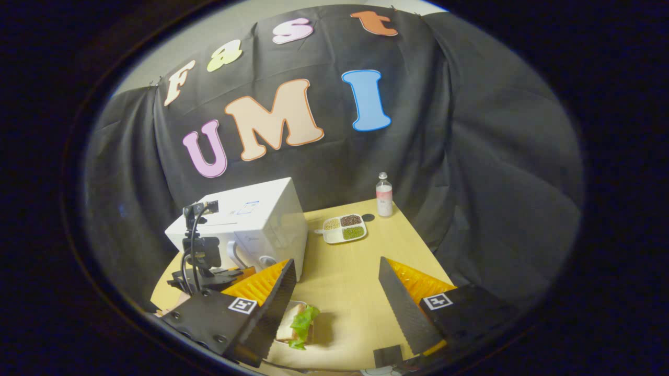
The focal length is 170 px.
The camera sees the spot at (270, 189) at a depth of forty-nine centimetres.
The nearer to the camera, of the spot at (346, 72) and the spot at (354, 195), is the spot at (346, 72).
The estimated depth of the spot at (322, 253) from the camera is fifty-three centimetres.
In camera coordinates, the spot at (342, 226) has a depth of sixty-two centimetres.
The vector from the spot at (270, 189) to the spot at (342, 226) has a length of thirty-one centimetres.
